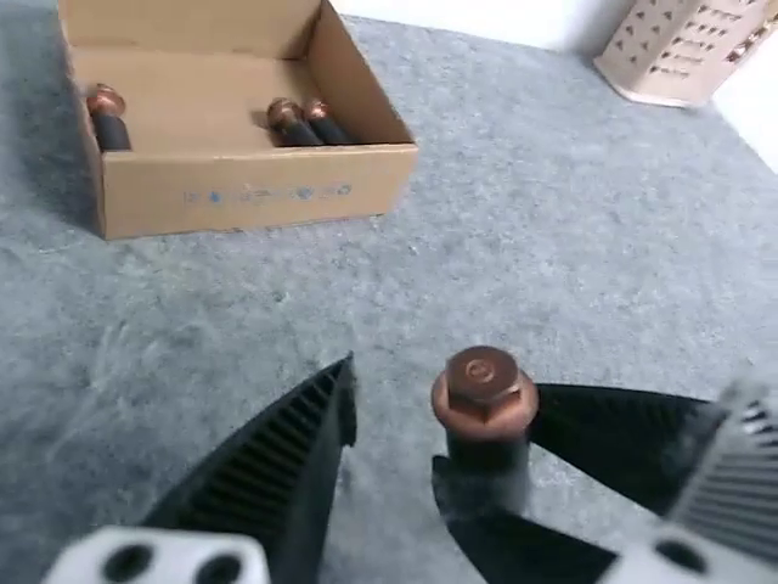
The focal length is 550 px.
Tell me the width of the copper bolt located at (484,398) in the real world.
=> 1.8 cm
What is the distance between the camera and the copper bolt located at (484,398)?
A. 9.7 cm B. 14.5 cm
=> A
